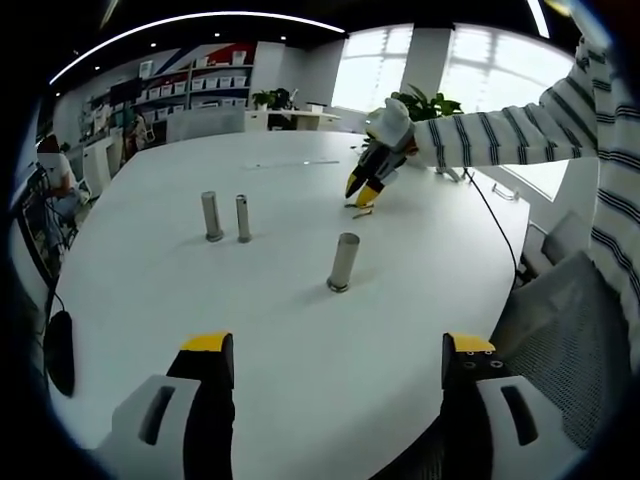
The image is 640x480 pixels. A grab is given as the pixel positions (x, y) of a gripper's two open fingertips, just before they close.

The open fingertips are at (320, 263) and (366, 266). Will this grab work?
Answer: Yes

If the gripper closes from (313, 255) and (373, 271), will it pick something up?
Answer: Yes

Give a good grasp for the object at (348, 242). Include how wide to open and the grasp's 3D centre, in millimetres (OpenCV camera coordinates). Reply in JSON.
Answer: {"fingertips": [[323, 256], [363, 267]], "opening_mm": 41, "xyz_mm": [10, 18, 214]}

